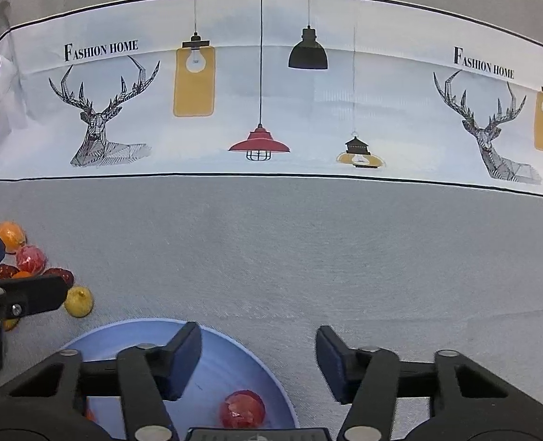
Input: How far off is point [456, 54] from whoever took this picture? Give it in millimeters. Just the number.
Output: 471
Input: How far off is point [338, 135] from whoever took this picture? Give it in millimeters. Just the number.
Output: 499
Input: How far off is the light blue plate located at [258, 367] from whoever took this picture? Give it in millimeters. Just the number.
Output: 221
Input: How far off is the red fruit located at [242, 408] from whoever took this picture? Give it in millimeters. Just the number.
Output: 194
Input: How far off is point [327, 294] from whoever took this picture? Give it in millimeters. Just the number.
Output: 299
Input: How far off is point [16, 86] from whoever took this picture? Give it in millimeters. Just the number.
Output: 472
